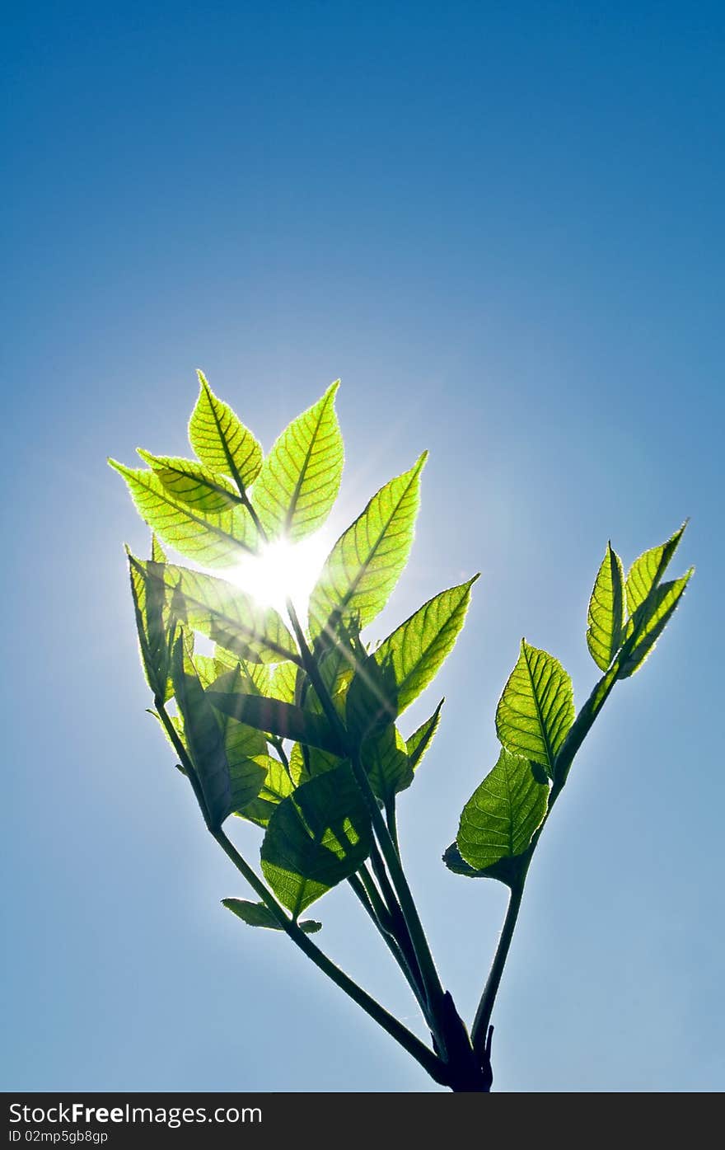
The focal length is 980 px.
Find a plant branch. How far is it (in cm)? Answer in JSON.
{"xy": [381, 835], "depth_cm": 30.7}
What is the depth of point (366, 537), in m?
0.342
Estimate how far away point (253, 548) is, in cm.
35.7
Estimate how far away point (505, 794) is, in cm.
32.0
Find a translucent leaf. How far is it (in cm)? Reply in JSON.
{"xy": [201, 736], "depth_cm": 30.8}
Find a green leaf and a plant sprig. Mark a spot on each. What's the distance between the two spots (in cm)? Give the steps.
Green leaf: at (369, 558), depth ≈ 34.2 cm
Plant sprig: at (351, 701), depth ≈ 32.0 cm
Offset in the image plane ≈ 4.7 cm
Depth offset = 34.2 - 32.0 = 2.2 cm
Straight-line distance = sqrt(offset in the image plane^2 + depth offset^2) = sqrt(4.7^2 + 2.2^2) = 5.2 cm
